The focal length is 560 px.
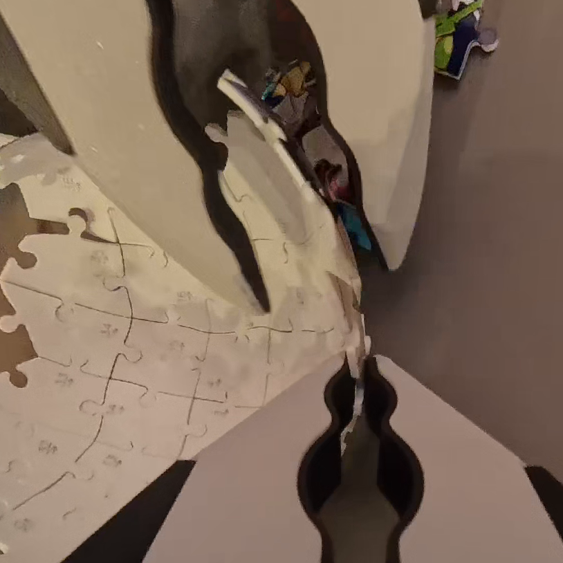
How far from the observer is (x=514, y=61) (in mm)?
169

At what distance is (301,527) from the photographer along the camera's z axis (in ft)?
0.250

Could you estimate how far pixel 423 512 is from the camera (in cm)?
7.7

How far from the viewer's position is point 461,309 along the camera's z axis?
160 mm

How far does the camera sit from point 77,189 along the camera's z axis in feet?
0.621

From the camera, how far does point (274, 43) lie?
23.1 cm
